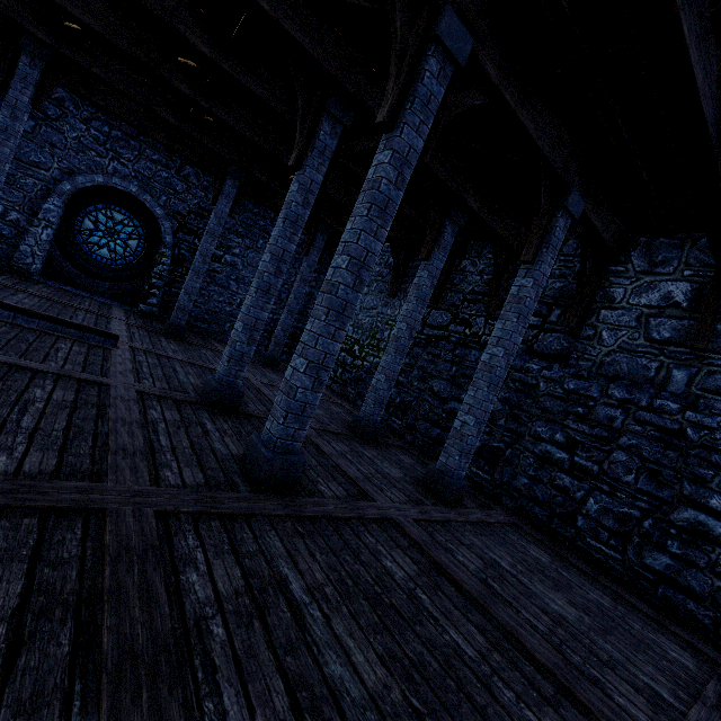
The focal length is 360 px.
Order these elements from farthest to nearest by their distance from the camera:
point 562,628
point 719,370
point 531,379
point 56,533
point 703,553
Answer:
point 531,379
point 719,370
point 703,553
point 562,628
point 56,533

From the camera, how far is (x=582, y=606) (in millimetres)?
4184

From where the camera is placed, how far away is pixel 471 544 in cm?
465

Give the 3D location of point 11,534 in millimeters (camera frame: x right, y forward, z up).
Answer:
(-2063, 2133, -1030)

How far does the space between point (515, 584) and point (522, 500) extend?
305cm

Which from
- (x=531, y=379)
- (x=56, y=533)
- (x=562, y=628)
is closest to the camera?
(x=56, y=533)

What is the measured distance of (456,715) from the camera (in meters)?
2.13

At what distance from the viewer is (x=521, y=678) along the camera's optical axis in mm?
2643

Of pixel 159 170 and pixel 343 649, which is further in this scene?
pixel 159 170

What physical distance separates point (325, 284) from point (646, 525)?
5.95m

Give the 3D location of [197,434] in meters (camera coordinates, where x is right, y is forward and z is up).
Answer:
(-2.08, 4.62, -0.95)

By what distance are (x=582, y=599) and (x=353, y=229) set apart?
17.0 feet

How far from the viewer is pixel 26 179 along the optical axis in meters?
10.4

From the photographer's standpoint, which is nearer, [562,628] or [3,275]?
[562,628]

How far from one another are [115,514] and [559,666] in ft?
11.9

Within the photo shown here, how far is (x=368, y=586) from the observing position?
2988 millimetres

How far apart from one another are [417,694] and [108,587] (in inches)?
74.9

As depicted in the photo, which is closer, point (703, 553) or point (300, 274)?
point (703, 553)

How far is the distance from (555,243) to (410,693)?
20.1ft

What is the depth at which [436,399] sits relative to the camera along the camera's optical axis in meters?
9.33

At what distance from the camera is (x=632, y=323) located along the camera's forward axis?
6766 mm

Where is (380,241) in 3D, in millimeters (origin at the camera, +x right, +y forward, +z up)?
(221, 4043, 1333)

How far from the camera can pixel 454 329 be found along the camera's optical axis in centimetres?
1012
